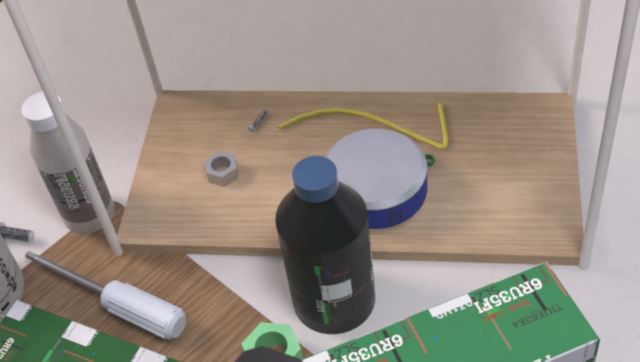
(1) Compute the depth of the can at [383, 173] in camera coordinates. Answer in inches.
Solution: 31 in.
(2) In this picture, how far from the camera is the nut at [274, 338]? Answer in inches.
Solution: 30 in.
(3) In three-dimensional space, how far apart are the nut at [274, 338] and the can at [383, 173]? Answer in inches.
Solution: 6 in.
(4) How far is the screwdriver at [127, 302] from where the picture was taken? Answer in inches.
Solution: 30 in.
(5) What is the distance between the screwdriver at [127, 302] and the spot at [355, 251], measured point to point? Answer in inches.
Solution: 8 in.
